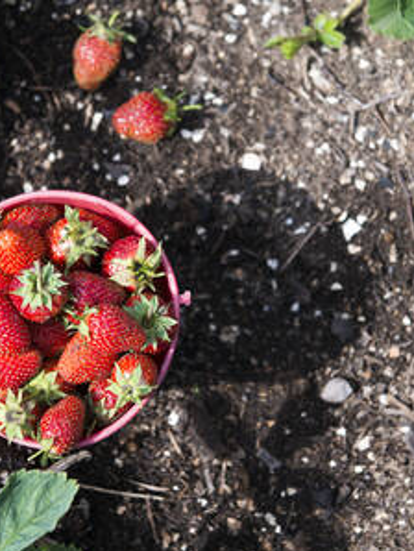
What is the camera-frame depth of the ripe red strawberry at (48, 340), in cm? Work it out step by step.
Edges: (53, 318), (53, 357)
True span across the line of sight ≈ 2.1 cm
Span in pixels = 357 − 318 = 39 px
Focal length ≈ 1290 px
Distance = focal length × true span ÷ span in pixels = 1290 × 2.1 ÷ 39 = 69.5 cm
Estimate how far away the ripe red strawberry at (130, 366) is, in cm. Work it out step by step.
Edges: (113, 367), (158, 376)
True span across the line of sight ≈ 2.4 cm
Span in pixels = √((158 − 113)² + (376 − 367)²) = 46 px
Distance = focal length × true span ÷ span in pixels = 1290 × 2.4 ÷ 46 = 67.3 cm
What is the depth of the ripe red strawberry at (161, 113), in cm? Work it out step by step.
Edges: (126, 139), (182, 93)
True span across the line of sight ≈ 4.3 cm
Span in pixels = √((182 − 126)² + (139 − 93)²) = 72 px
Distance = focal length × true span ÷ span in pixels = 1290 × 4.3 ÷ 72 = 77.0 cm
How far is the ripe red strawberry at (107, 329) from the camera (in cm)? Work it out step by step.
Edges: (77, 332), (144, 333)
True span across the line of sight ≈ 3.4 cm
Span in pixels = √((144 − 77)² + (333 − 332)²) = 67 px
Distance = focal length × true span ÷ span in pixels = 1290 × 3.4 ÷ 67 = 65.5 cm
